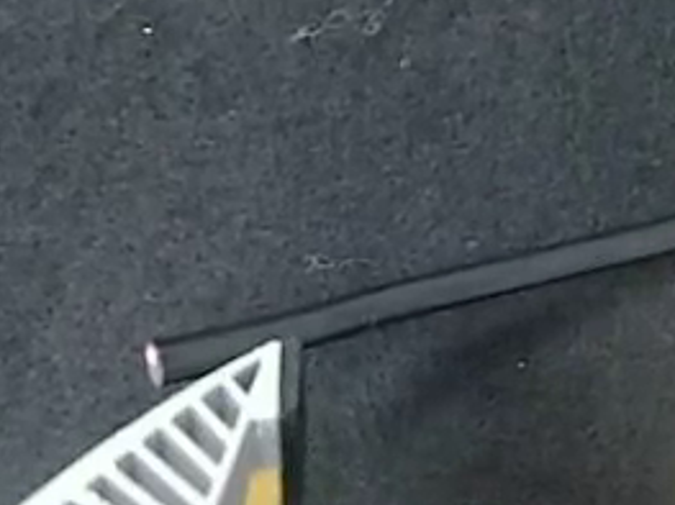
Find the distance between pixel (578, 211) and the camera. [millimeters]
approx. 169 millimeters
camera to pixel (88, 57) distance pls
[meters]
approx. 0.17 meters
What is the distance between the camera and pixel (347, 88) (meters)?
approx. 0.17 meters
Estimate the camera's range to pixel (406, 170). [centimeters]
approx. 17 centimeters
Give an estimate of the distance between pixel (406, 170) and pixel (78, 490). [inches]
approx. 3 inches
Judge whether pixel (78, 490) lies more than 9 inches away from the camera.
no
